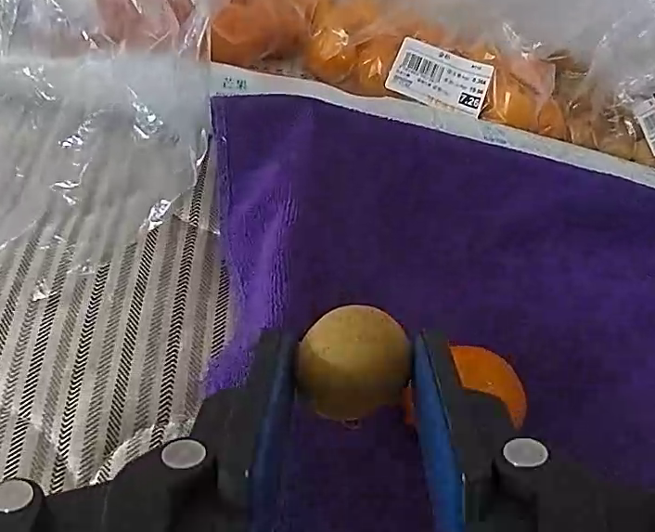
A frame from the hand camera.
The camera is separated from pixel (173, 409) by 18.1cm.
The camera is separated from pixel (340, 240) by 21.4cm.
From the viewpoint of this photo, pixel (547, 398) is 21.0cm away.
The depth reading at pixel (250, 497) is 7.6cm.
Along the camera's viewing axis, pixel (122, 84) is 21.0cm out.
